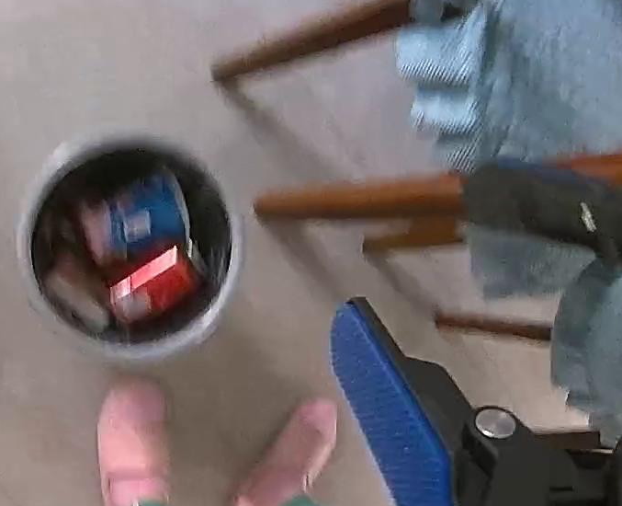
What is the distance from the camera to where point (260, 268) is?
0.835 metres

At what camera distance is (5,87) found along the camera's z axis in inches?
24.74

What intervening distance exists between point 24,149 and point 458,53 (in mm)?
533

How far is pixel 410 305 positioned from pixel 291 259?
0.846ft

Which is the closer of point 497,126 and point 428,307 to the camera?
point 497,126

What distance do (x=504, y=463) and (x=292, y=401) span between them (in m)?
0.809

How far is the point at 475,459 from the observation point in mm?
94

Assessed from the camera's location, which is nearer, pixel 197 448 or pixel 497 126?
pixel 497 126

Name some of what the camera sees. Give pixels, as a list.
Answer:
- bin (227,239)

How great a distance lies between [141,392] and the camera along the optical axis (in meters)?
0.717

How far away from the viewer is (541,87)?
57.4 centimetres

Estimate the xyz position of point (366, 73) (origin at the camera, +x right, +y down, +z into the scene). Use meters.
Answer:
(0.103, -0.299, 0.935)

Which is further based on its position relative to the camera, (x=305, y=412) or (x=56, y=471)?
(x=305, y=412)

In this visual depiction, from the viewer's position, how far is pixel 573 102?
60.4 centimetres

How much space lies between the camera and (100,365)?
0.706m

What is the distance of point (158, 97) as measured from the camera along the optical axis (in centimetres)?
74.1

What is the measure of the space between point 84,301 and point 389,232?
20.42 inches

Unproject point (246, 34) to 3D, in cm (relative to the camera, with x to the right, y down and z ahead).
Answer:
(-8.9, -33.0, 81.3)
